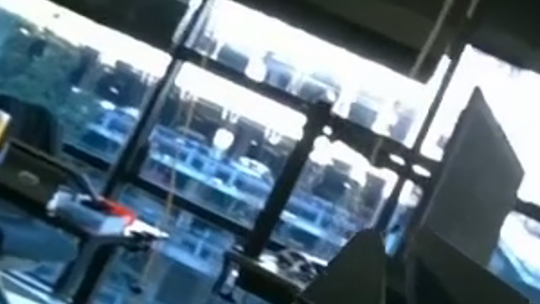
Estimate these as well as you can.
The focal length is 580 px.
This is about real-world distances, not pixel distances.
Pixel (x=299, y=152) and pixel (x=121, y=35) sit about 9 ft from each other.
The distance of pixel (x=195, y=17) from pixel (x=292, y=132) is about 3 ft.
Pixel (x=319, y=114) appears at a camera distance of 5 ft.
